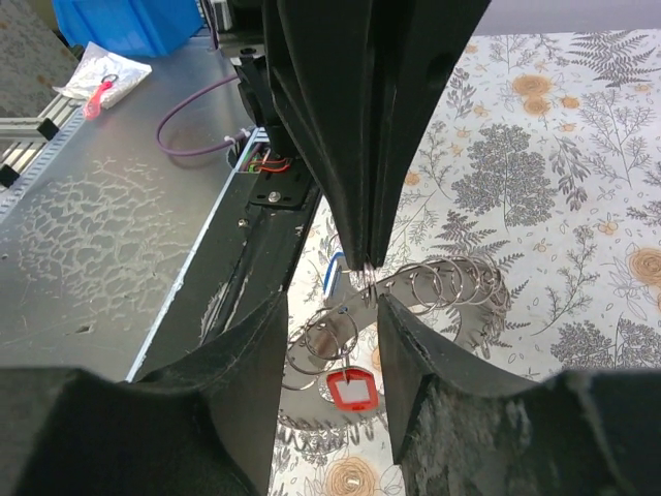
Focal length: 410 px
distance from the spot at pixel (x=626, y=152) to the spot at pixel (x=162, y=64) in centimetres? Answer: 74.2
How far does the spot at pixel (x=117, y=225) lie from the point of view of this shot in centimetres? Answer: 52.8
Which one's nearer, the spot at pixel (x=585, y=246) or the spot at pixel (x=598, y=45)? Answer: spot at pixel (x=585, y=246)
